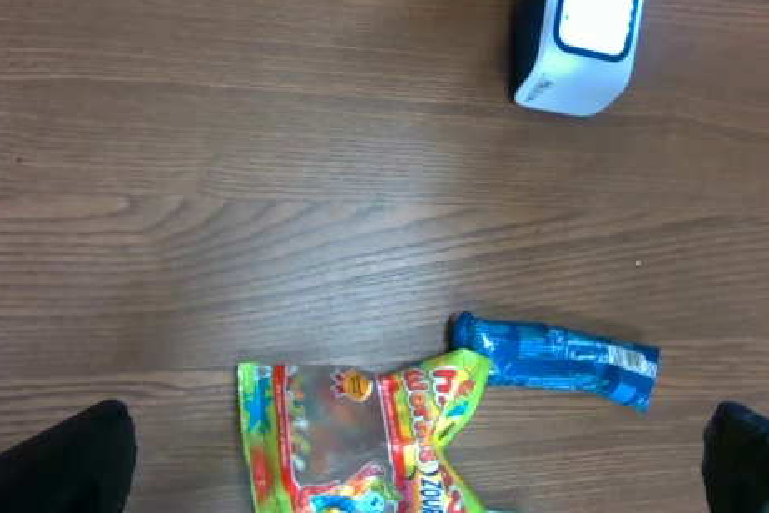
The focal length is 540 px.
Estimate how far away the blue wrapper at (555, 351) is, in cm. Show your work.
Actual size ≈ 4.7 cm
Edge pixels: (549, 388), (559, 329)
Size in the image = √((559 - 549)² + (388 - 329)²) = 60 px
Distance = focal length · actual size / size in the image = 540 · 4.7 / 60 = 42.3 cm
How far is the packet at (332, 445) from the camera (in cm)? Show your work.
Actual size ≈ 14.2 cm
Edge pixels: (246, 446), (447, 444)
Size in the image = √((447 - 246)² + (446 - 444)²) = 201 px
Distance = focal length · actual size / size in the image = 540 · 14.2 / 201 = 38.1 cm
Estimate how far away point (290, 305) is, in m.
0.41
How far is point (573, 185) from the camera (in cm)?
49.2
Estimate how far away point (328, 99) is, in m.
0.44
